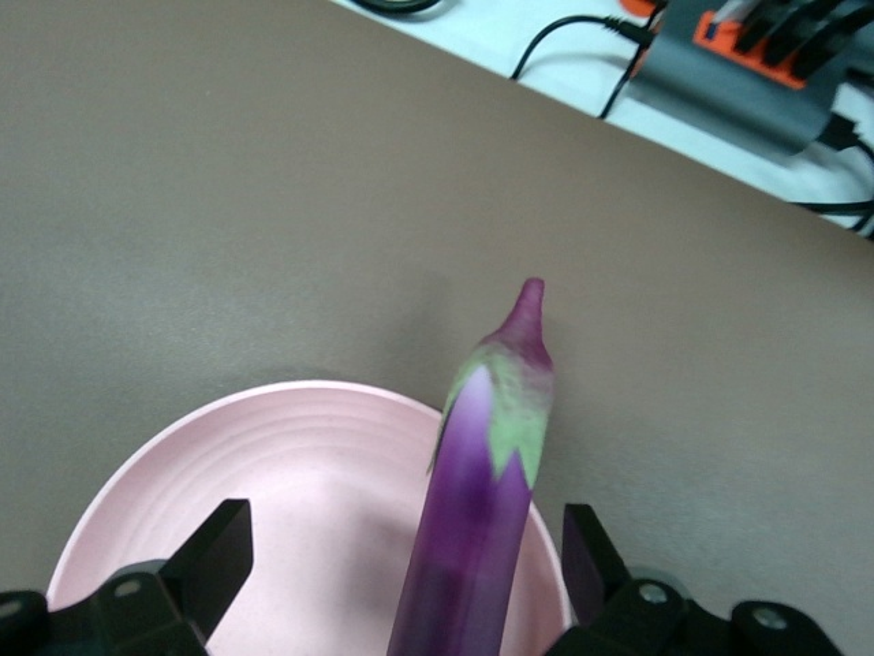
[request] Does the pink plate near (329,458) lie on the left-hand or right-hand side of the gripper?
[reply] From what I can see, left.
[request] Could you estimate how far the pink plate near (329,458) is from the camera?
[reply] Maybe 9 inches.
